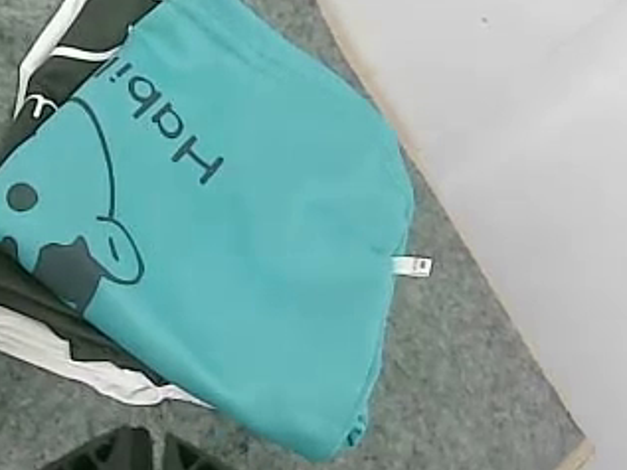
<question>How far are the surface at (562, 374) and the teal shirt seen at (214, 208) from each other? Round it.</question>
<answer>30 centimetres</answer>
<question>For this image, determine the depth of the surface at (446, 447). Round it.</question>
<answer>42 centimetres</answer>
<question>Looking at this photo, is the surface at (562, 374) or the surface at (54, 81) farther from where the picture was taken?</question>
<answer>The surface at (562, 374)</answer>
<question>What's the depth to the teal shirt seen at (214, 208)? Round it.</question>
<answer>32 centimetres</answer>
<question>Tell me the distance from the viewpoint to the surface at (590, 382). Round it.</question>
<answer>54 centimetres</answer>
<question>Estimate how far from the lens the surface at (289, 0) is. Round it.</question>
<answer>50 centimetres</answer>
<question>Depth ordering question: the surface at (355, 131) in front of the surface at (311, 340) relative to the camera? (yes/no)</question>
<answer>No</answer>
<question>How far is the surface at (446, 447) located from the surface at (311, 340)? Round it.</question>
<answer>14 centimetres</answer>
